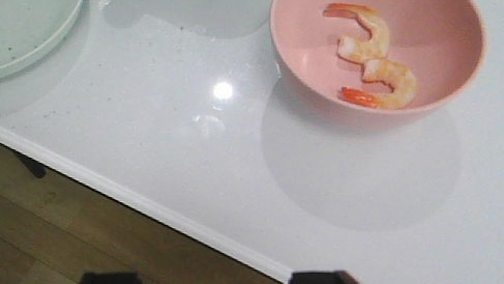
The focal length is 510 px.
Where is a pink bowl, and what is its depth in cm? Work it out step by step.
Position in the image: (431, 16)
Endpoints: (278, 58), (477, 12)
Size in pixels = sqrt((477 - 278)^2 + (58 - 12)^2) = 204 px
Physical size ≈ 13.5 cm
Depth = focal length * physical size / size in pixels = 510 * 13.5 / 204 = 33.8 cm
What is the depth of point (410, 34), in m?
0.37
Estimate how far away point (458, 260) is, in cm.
31.8
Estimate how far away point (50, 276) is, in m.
1.09
